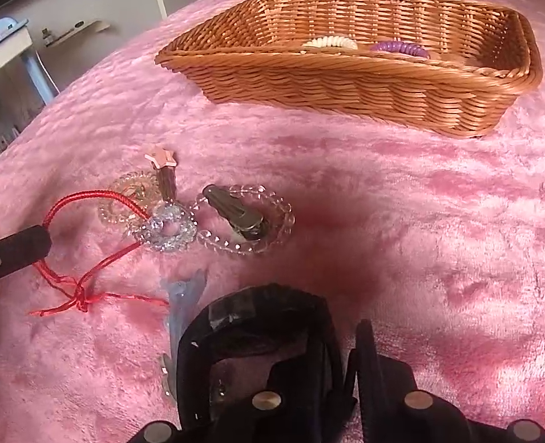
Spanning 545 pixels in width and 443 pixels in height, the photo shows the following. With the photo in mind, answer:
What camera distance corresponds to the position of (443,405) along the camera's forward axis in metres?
0.066

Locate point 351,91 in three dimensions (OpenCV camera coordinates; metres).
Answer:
(0.049, -0.086, 0.217)

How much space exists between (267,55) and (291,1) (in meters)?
0.199

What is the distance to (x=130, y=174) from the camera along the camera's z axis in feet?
0.820

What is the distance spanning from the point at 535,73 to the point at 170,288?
226 mm

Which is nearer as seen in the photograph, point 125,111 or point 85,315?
point 85,315

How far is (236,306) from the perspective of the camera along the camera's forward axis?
10.9 cm

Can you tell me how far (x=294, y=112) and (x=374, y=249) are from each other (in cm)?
14.3

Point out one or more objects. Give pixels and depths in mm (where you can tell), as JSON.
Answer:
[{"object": "metal hair clip", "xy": [243, 220], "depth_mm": 177}, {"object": "clear crystal bracelet", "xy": [169, 227]}, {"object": "cream bracelet", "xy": [330, 43]}, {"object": "black watch", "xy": [251, 329], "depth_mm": 109}, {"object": "purple bracelet", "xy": [397, 47]}, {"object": "pink star clip", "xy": [163, 163], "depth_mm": 239}]

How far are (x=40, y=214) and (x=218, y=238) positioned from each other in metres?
0.183

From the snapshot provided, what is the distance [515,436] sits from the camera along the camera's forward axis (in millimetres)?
51

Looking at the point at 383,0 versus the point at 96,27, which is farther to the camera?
the point at 96,27

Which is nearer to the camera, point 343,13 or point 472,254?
point 472,254

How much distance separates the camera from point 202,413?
4.23 inches

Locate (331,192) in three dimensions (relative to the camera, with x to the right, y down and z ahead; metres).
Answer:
(0.032, -0.016, 0.189)

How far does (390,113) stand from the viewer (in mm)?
219

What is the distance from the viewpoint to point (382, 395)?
74 millimetres

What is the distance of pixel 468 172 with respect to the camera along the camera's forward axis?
0.590 feet
